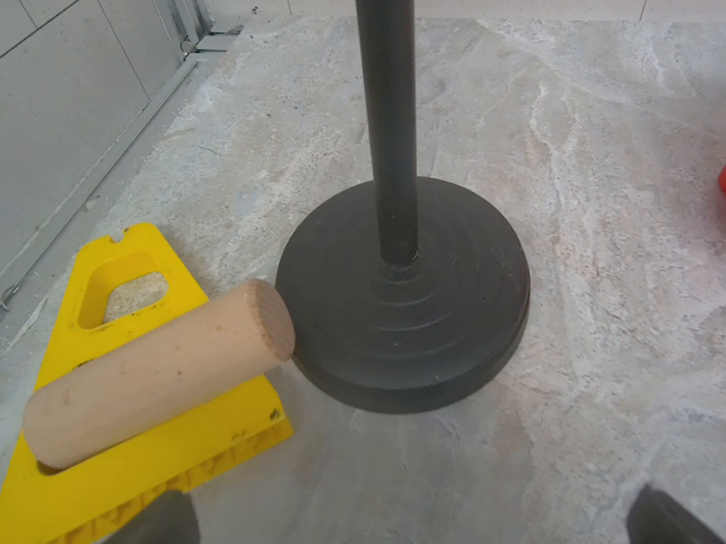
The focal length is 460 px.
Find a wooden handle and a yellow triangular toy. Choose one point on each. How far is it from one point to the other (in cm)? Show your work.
Wooden handle: pixel (159, 374), depth ≈ 14.9 cm
Yellow triangular toy: pixel (131, 468), depth ≈ 15.1 cm
Difference in the image plane ≈ 3.1 cm
Depth difference = 15.1 − 14.9 = 0.2 cm
Straight-line distance = √(difference in the image plane² + depth difference²) = √(3.1² + 0.2²) = 3.1 cm
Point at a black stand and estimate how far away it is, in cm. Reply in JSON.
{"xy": [417, 338], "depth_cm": 17.4}
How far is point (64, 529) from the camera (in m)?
0.141
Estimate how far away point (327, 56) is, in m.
0.336
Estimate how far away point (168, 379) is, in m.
0.148
